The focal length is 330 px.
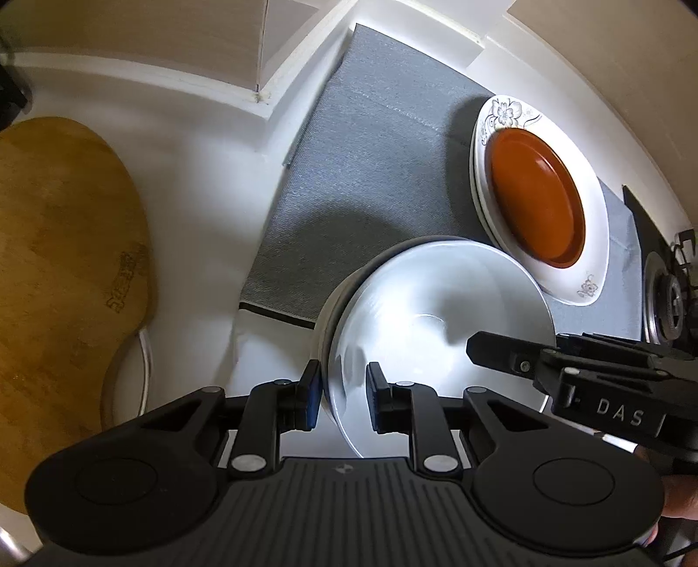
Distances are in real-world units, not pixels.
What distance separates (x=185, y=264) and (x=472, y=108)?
0.310m

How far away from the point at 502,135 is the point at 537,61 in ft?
0.796

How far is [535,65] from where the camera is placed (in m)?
0.348

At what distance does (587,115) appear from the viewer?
1.249 feet

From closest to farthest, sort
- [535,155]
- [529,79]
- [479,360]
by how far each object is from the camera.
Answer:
[479,360]
[535,155]
[529,79]

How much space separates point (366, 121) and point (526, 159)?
176mm

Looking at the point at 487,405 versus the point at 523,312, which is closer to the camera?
the point at 487,405

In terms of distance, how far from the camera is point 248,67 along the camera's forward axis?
0.155 m

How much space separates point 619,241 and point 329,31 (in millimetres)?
457

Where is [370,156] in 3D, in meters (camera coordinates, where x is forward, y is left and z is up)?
(0.250, -0.020, 0.109)

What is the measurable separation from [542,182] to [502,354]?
241 mm

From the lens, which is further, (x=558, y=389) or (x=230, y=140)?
(x=230, y=140)

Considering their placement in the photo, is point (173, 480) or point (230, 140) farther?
point (230, 140)

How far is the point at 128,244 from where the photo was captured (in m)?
0.191

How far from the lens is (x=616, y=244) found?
0.348 m

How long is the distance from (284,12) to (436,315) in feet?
0.646

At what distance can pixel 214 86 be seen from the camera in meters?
0.171

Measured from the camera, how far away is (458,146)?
0.914 feet

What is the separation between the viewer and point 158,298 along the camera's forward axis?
20.1 centimetres

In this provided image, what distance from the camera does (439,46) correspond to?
0.918 ft

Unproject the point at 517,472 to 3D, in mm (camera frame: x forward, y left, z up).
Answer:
(53, -35, -36)

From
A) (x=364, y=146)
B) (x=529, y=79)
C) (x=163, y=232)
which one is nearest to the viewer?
(x=163, y=232)

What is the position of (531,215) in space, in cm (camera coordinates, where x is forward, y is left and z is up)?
(28.4, -18.4, 7.6)
